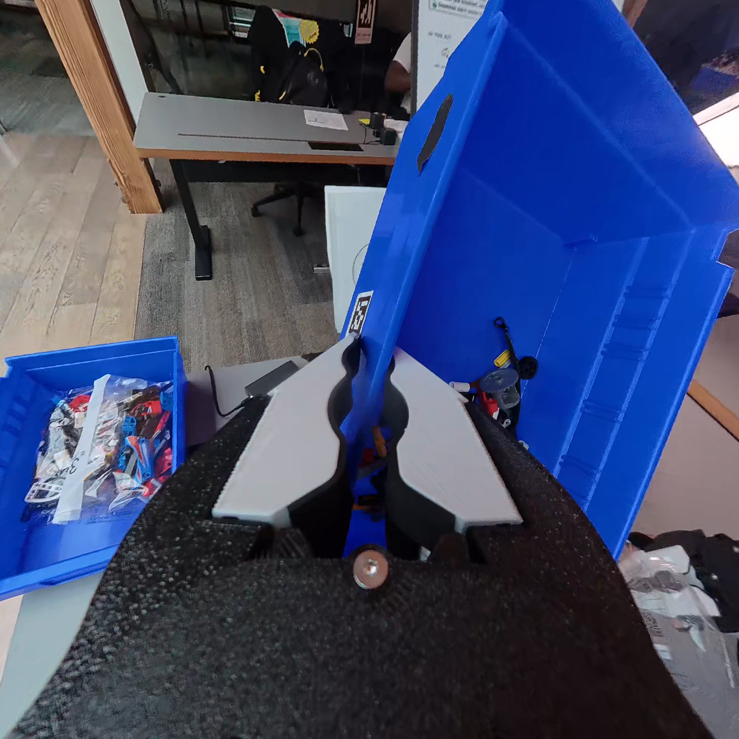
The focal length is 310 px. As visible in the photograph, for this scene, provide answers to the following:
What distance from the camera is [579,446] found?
0.230 metres

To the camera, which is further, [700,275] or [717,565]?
[717,565]

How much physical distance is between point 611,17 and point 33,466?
68.3 cm

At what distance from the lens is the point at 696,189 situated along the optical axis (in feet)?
0.606

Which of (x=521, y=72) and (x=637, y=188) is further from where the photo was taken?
(x=637, y=188)

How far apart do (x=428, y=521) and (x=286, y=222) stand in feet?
8.359

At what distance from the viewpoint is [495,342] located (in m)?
0.236

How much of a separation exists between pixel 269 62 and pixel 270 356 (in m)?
1.821

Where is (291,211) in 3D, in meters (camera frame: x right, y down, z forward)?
(-0.590, -1.203, 2.361)

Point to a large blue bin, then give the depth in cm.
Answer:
[532, 223], 23.0 cm

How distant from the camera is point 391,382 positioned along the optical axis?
10.3 cm

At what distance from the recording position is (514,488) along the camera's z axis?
7.0 cm

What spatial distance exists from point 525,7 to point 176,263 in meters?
2.117

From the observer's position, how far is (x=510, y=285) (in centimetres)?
23.3

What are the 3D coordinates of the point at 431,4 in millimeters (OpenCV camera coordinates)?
(67, -392, 333)

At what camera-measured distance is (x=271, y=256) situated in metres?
1.994

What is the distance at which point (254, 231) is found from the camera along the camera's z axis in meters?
2.139

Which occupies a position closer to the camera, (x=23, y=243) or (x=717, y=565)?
(x=717, y=565)
